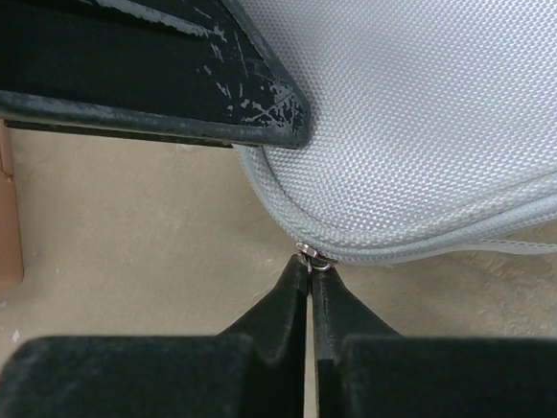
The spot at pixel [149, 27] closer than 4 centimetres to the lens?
No
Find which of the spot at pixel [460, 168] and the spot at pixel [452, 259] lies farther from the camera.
The spot at pixel [452, 259]
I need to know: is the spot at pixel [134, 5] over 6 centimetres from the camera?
Yes
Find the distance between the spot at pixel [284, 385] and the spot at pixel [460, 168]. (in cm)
8.2 centimetres
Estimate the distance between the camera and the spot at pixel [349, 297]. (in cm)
10.1 centimetres
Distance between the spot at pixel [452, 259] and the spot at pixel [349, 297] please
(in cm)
10.6 centimetres
